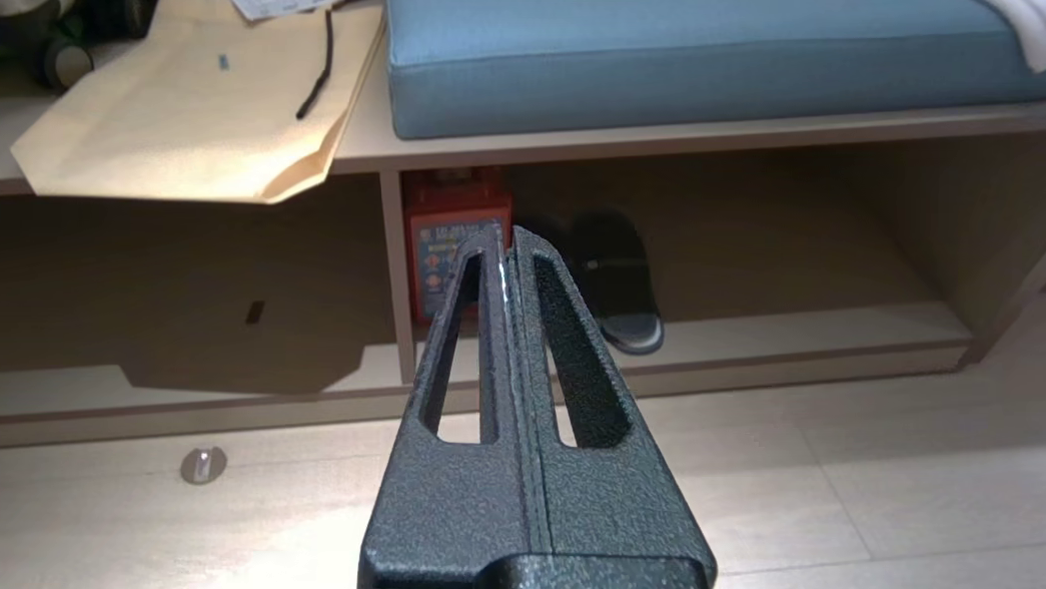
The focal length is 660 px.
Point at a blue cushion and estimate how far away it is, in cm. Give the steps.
Position in the image: (741, 28)
Edges: (390, 30), (992, 9)
Apparent span = √((992 - 390)² + (30 - 9)²) = 602 px
Real span ≈ 58.7 cm
Distance from the camera = focal length · real span / apparent span = 660 · 58.7 / 602 = 64.4 cm
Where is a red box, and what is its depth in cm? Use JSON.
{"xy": [456, 198], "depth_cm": 84.2}
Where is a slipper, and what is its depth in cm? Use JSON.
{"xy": [612, 263], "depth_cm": 97.9}
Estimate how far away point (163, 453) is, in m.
0.884
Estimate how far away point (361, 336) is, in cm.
93.1
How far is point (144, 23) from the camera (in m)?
0.840
